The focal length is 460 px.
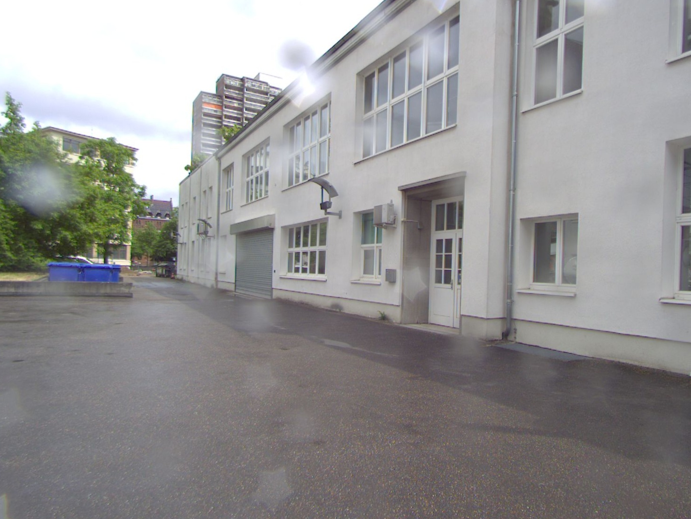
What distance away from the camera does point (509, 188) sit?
9724mm

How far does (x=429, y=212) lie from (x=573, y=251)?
4.69 meters

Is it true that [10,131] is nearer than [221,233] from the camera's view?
Yes

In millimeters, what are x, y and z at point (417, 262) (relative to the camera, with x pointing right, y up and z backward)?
(1952, -81, -12501)

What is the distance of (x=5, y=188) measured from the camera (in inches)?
939

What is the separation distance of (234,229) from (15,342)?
17.8 meters

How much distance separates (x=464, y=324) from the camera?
1011cm

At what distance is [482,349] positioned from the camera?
962 cm

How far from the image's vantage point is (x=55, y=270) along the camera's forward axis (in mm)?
20637

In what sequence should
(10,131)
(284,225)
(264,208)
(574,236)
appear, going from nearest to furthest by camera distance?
(574,236) < (284,225) < (264,208) < (10,131)

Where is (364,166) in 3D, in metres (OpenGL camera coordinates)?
(0.58, 2.69, -13.96)

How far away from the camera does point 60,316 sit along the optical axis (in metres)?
11.7

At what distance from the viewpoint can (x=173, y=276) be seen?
40.5m

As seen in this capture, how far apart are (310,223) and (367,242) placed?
4988 mm

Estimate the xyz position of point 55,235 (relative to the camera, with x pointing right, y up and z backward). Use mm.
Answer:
(-15495, 1209, -24992)

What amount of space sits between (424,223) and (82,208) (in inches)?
889

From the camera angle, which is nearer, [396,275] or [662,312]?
[662,312]

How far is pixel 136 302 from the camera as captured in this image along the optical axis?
16.1 m

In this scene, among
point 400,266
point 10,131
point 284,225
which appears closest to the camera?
point 400,266

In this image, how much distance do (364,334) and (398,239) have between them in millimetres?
3348

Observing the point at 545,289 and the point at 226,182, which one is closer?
the point at 545,289

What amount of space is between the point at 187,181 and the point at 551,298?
3598 centimetres

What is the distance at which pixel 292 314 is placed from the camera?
13008mm
